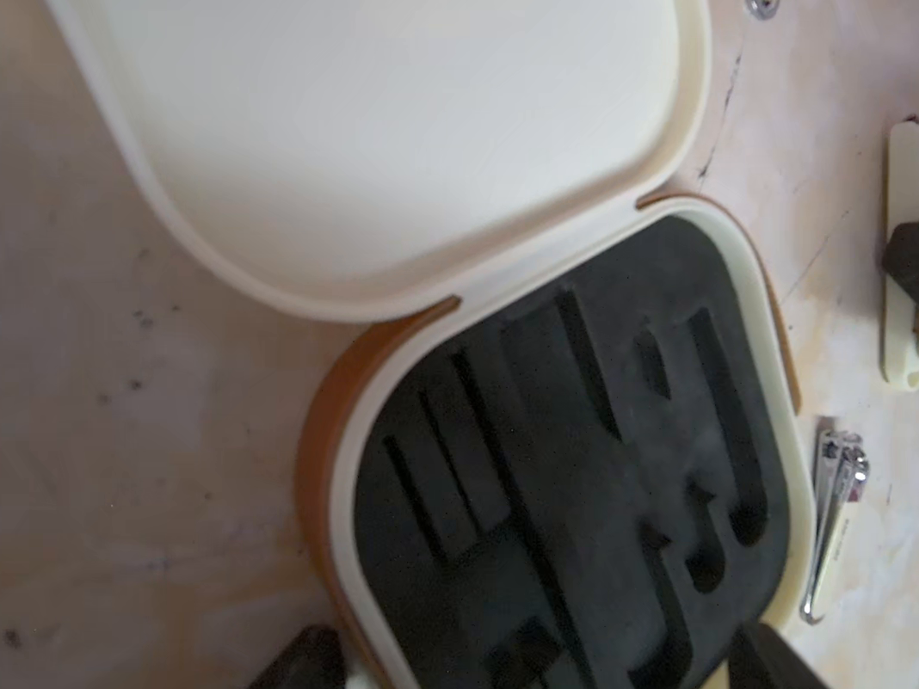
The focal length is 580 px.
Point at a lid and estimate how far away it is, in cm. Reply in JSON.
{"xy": [384, 23], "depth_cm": 9.2}
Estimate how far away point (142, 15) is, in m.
0.076
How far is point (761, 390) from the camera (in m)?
0.145
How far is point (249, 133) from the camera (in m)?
0.083
